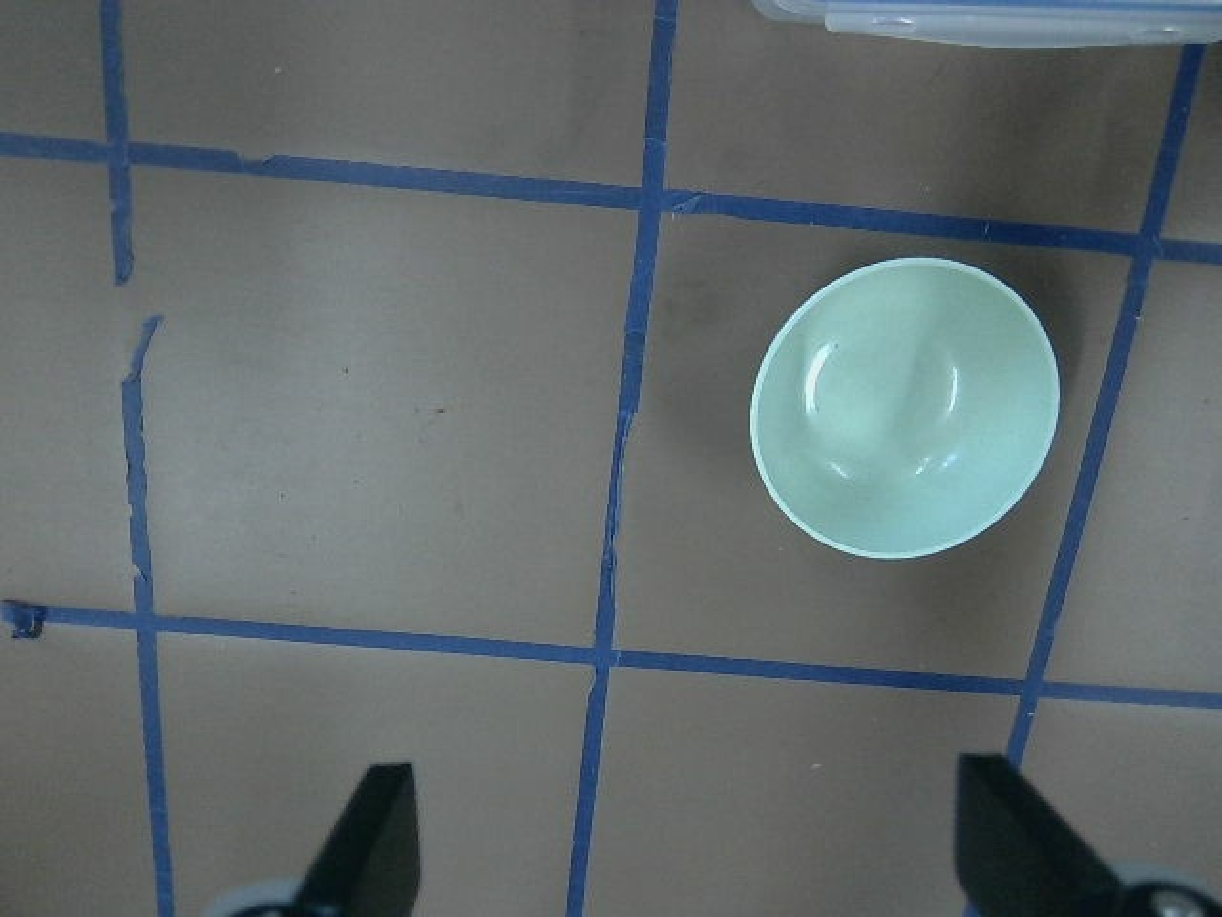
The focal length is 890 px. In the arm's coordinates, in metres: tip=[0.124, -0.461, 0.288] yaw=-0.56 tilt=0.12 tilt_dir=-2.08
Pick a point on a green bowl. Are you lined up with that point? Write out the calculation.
Green bowl: pixel (905, 400)
Where the gripper would land: (634, 439)
Offset right in the picture ≈ 0.134 m
Offset up in the picture ≈ 0.017 m
Picture right, in the arm's axes = (cos(yaw), sin(yaw)) = (cos(-0.56), sin(-0.56)) = (0.847, -0.531)
Picture up, in the arm's axes = (-sin(yaw), cos(yaw)) = (0.531, 0.847)
Move = offset right × picture right + offset up × picture up = 0.134 × (0.847, -0.531) + 0.017 × (0.531, 0.847) = (0.123, -0.057) m
New position = tip + move = (0.124, -0.461) + (0.123, -0.057) = (0.247, -0.518) m
Distance to move = √(0.123² + (-0.057)²) = 0.136 m
Lined up (within 0.02 m)? 0.136 ≥ 0.02, so no
